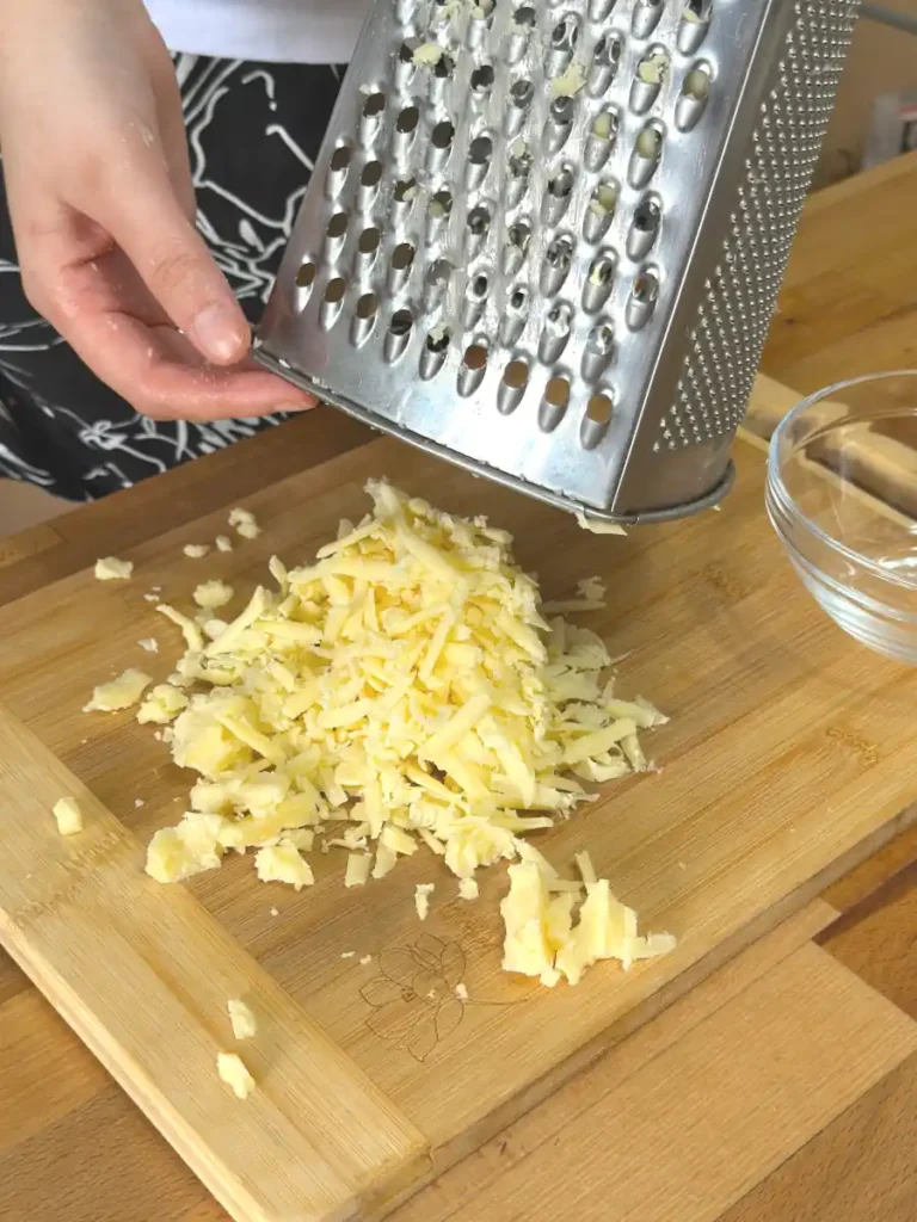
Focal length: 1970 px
- How far off is the surface at (742, 929) from the pile of grated cheese near (402, 727)?
- 4.2 inches
- How far does the pile of grated cheese lie from the point of view of this shot?
- 21.4 inches
- Estimate how far from the lens the surface at (585, 701) is.
- 22.4 inches
- depth from camera for the surface at (201, 613)
- 23.7 inches
- Give the 3D distance separating the surface at (585, 701) and the surface at (201, 613).
- 4.8 inches
- What's the depth to the surface at (742, 929)?
- 20.2 inches
- What is the distance between the camera and the surface at (291, 950)?
- 20.0 inches
